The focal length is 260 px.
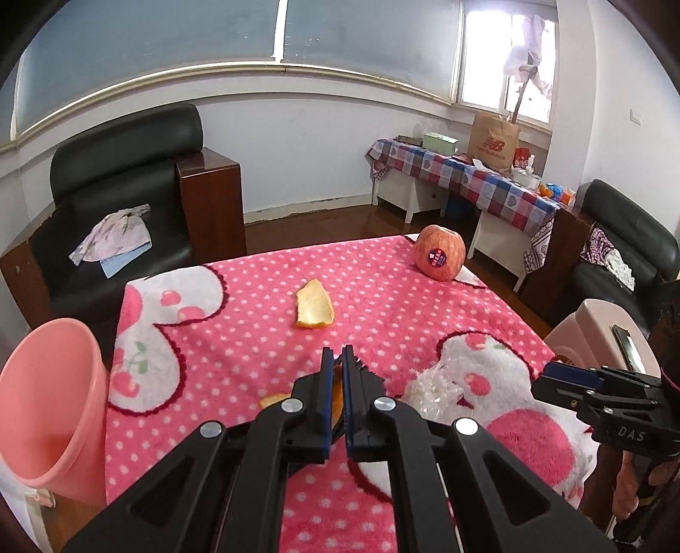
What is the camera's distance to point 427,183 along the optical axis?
1.616 m

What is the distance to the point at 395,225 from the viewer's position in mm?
1728

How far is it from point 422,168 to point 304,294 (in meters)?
1.472

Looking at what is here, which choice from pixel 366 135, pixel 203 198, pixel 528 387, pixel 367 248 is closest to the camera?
pixel 528 387

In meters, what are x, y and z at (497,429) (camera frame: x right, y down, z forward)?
(0.149, 0.132, 0.187)

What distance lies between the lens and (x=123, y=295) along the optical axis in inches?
21.94

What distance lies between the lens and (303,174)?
5.075 feet

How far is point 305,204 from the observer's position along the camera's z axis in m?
1.687

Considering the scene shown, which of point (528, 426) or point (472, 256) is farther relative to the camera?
point (472, 256)

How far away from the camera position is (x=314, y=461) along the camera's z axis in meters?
0.067

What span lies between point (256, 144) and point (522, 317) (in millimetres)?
1671

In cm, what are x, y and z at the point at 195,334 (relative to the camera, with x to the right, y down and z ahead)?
(-15.2, 4.9, 24.8)

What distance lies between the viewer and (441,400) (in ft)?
0.607

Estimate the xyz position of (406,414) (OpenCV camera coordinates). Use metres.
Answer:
(0.021, 0.038, 0.071)

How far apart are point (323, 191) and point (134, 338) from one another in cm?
165.1

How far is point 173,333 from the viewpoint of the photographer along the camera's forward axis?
24.7 cm

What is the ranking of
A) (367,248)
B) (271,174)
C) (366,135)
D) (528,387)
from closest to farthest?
(528,387)
(367,248)
(271,174)
(366,135)

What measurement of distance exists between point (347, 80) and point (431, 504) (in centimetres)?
177.5

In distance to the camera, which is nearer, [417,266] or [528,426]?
[528,426]

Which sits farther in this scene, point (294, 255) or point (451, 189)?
point (451, 189)

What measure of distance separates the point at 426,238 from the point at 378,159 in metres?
1.593

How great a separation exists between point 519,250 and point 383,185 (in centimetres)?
107.5

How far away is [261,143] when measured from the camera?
1.278 metres
